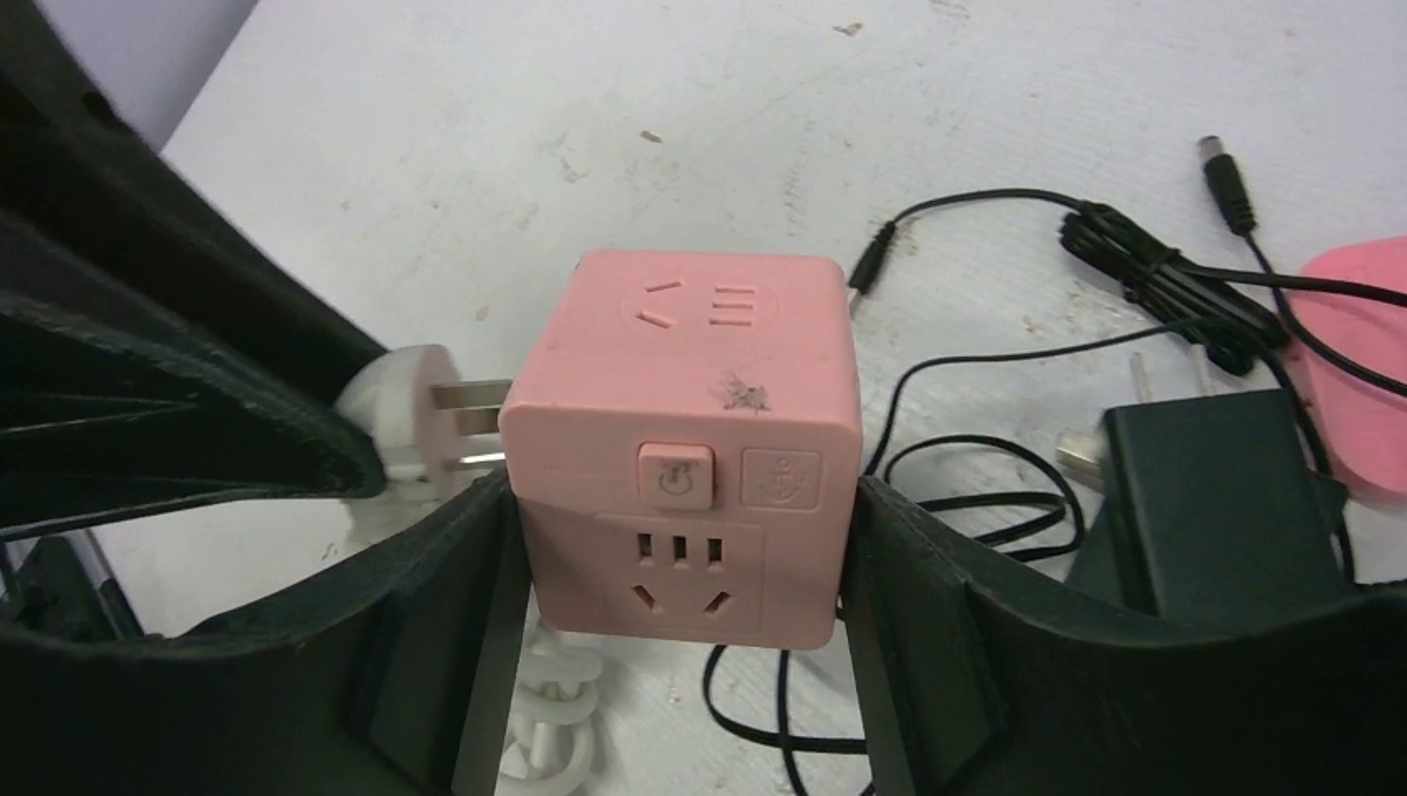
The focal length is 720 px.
(1) Looking at a transparency of this image from the side where it reads correctly, is the black plug-in adapter to the left or right?
Solution: right
(2) If this photo were mirrored left-to-right, would the black plug-in adapter then appear to the right of the pink plastic cube socket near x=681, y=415?
Solution: no
(3) Suppose the image is rotated 180 degrees. Which of the pink plastic cube socket or the black plug-in adapter would end up nearer the top edge?
Solution: the black plug-in adapter
(4) If a gradient fades the image to black at its bottom edge, which of the black plug-in adapter or the pink plastic cube socket would be dimmed more?
Solution: the black plug-in adapter
